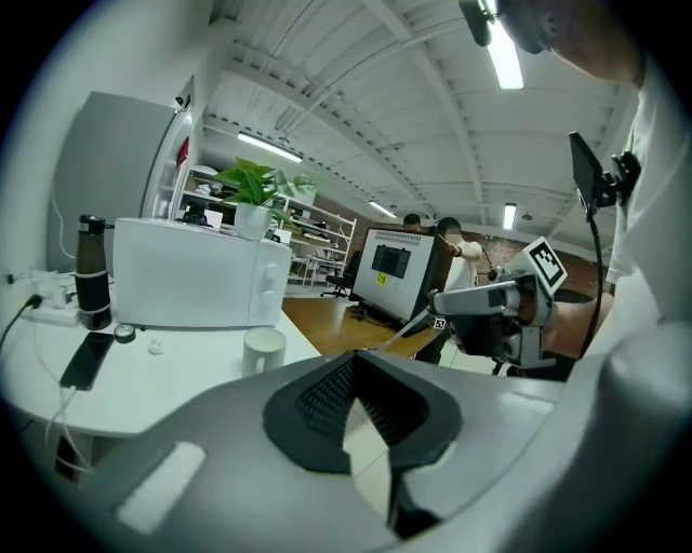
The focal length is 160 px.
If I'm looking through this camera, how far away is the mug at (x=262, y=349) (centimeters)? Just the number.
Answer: 25.4
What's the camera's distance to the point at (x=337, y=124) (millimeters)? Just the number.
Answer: 1905
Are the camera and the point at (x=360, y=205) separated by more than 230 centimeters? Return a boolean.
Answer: true
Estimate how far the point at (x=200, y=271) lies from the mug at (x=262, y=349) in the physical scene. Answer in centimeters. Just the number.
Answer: 24.5
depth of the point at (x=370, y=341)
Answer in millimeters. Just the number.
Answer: 603
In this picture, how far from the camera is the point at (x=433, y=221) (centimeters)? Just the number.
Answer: 438.7
